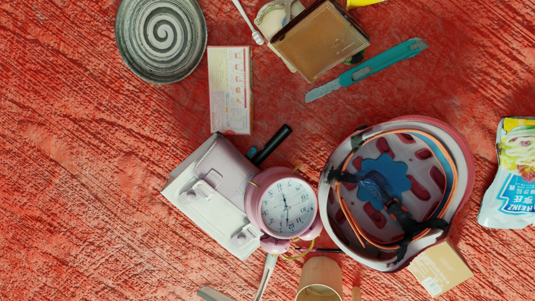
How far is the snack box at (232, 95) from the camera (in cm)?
68.4
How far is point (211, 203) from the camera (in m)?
0.631
